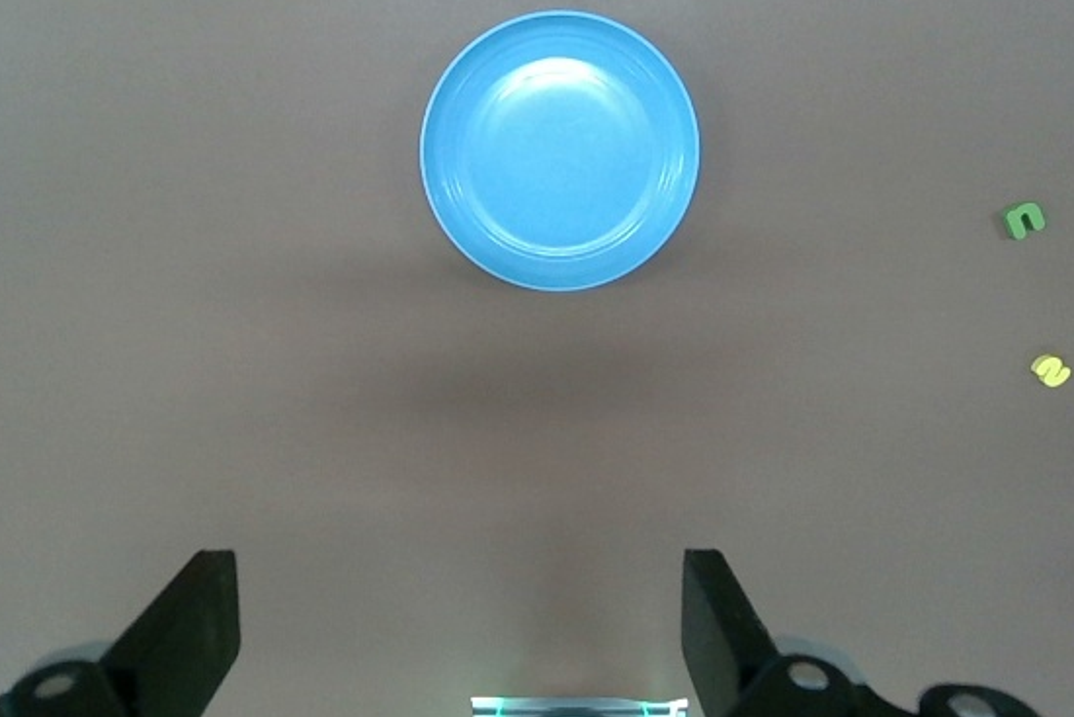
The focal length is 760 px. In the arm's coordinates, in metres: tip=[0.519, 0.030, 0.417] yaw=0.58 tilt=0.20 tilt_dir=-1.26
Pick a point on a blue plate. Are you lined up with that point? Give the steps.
Blue plate: at (557, 133)
Spot straight below the gripper: (525, 209)
Offset right in the picture ~ 0.024 m
Offset up in the picture ~ 0.055 m
Picture right, in the arm's axes = (cos(yaw), sin(yaw)) = (cos(0.58), sin(0.58)) = (0.836, 0.548)
Picture up, in the arm's axes = (-sin(yaw), cos(yaw)) = (-0.548, 0.836)
Move = offset right * picture right + offset up * picture up = 0.024 * (0.836, 0.548) + 0.055 * (-0.548, 0.836) = (-0.010, 0.059) m
New position = tip + move = (0.519, 0.030) + (-0.010, 0.059) = (0.509, 0.089) m
Length of the move = sqrt((-0.010)**2 + 0.059**2) = 0.060 m
Lined up (within 0.02 m)? 0.060 >= 0.02, so no
